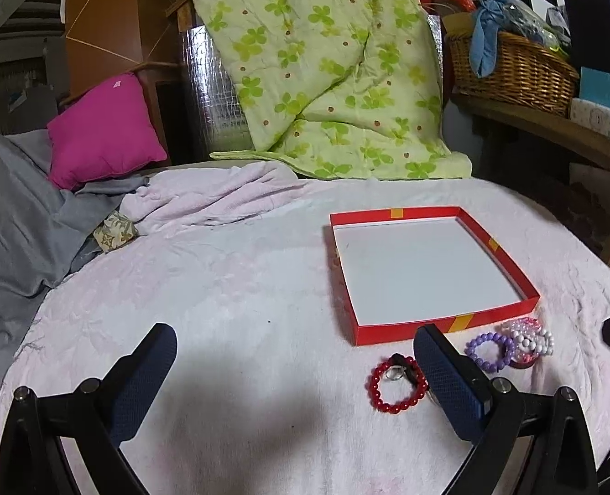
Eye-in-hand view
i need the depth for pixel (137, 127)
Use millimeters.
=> I'd say 668mm.
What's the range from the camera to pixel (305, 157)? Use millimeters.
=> Roughly 849mm from the viewpoint.
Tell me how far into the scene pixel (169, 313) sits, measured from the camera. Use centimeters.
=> It's roughly 35.3cm from the lens.
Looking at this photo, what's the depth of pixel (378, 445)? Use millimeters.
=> Approximately 197mm.
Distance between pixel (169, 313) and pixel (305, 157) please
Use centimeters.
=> Roughly 65.0cm.
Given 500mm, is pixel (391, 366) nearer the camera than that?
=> yes
